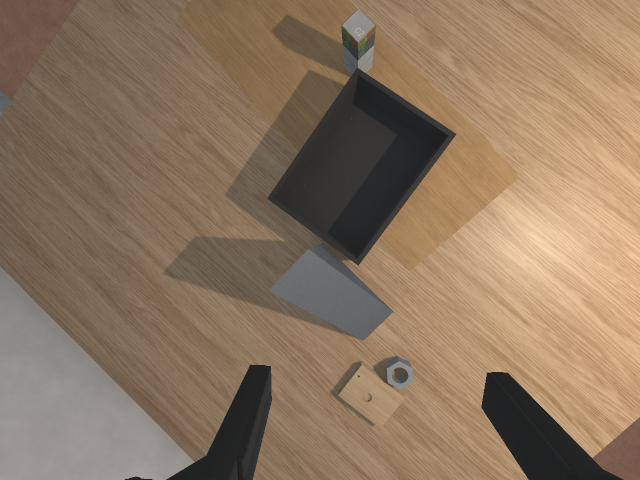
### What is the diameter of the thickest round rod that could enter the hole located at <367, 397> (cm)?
1.5 centimeters.

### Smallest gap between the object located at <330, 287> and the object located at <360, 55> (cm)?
26.1 centimeters.

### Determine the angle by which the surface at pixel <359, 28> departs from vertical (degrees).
90 deg.

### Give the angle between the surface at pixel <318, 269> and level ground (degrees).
43 deg.

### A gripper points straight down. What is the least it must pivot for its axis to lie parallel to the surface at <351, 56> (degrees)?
0 deg.

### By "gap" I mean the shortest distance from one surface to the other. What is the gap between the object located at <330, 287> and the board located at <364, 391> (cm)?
3.4 centimeters.

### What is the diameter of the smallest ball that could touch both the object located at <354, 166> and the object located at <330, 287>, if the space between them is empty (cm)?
1.1 centimeters.

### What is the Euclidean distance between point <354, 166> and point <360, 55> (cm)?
15.0 centimeters.

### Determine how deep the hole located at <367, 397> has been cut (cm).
0.4 centimeters.

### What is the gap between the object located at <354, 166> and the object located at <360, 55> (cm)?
1.5 centimeters.

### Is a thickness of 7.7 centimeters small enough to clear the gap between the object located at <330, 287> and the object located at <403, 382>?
No.

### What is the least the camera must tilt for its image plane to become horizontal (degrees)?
7 deg.

